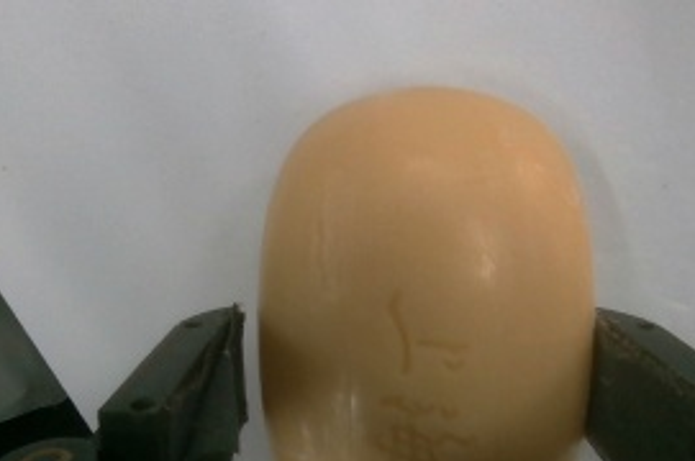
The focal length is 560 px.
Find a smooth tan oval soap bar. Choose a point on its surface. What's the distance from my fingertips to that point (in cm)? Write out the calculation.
Where the fingertips would meet: at (404, 339), depth: about 11.2 cm
Smooth tan oval soap bar: at (427, 306), depth: about 7.6 cm
Ahead = object depth - fingertip depth = 7.6 - 11.2 = -3.6 cm
Right of the fingertips: about 0.0 cm
Down from the fingertips: about -0.7 cm
Total distance = sqrt(ahead^2 + right^2 + down^2) = sqrt((-3.6)^2 + 0.0^2 + (-0.7)^2) = 3.7 cm
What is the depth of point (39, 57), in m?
0.114
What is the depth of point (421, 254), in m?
0.075
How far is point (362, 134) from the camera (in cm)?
7.8
